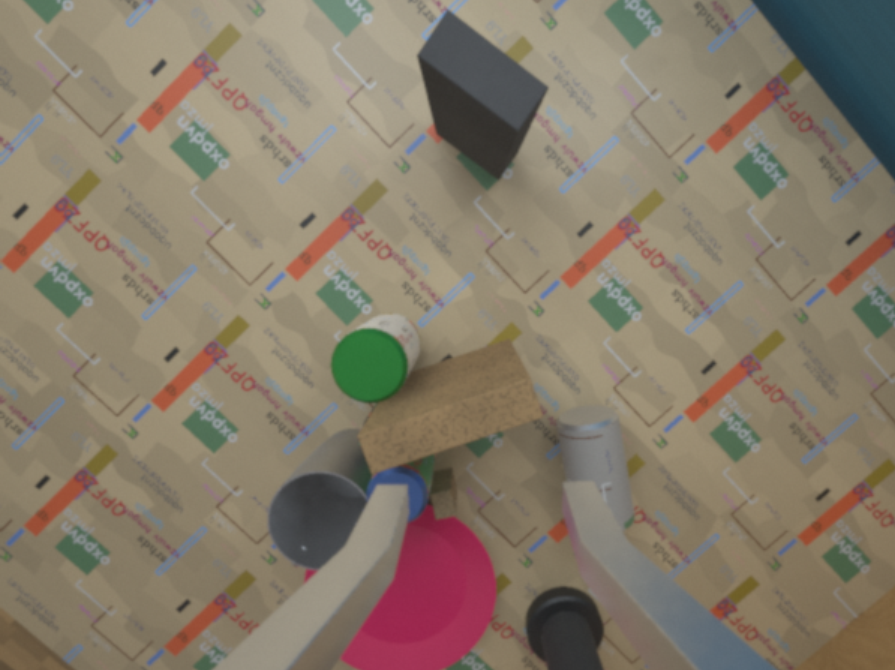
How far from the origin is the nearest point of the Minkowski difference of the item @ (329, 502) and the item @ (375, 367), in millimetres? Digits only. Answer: 65
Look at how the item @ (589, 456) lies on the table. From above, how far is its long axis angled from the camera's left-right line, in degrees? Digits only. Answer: 79
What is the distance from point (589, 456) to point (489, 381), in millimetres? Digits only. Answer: 169
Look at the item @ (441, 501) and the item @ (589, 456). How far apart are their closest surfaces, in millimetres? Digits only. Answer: 121
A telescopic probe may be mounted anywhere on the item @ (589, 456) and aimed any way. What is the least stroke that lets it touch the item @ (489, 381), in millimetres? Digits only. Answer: 66
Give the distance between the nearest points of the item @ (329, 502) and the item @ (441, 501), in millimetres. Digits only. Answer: 46
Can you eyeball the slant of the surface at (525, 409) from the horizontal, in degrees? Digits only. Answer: 0
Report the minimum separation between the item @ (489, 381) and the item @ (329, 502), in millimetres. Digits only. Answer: 43
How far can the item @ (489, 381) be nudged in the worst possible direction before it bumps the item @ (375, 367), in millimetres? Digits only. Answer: 5
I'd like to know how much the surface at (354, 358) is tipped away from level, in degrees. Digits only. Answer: 0
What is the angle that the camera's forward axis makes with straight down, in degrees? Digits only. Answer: 9
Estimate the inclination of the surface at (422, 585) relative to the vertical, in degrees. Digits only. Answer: 90
